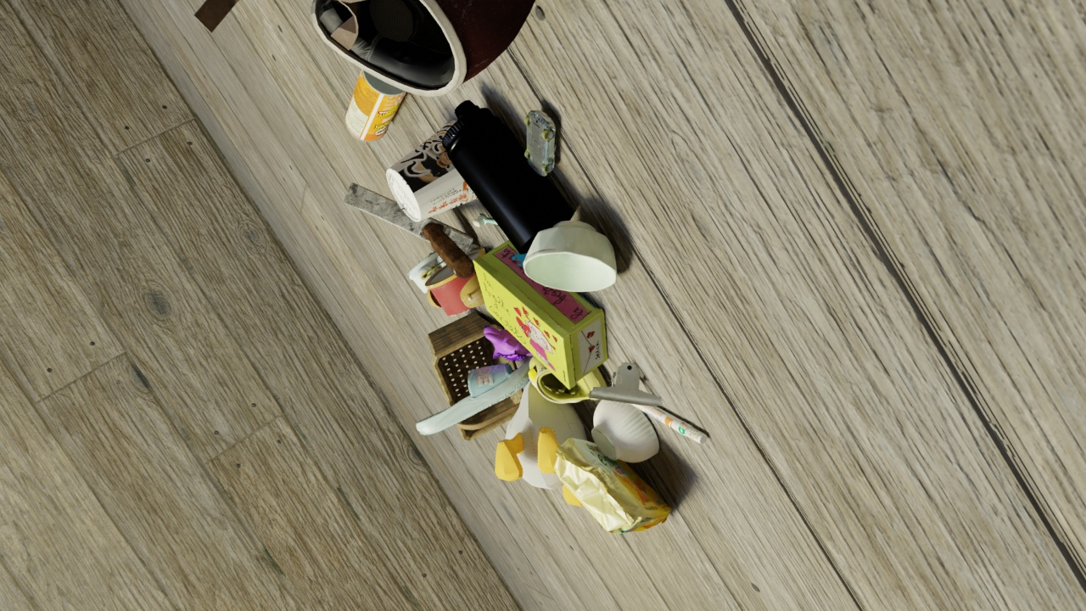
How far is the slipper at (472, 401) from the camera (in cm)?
138.6
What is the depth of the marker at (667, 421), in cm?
108.7
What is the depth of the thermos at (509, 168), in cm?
100.5
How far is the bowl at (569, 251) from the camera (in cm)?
96.5
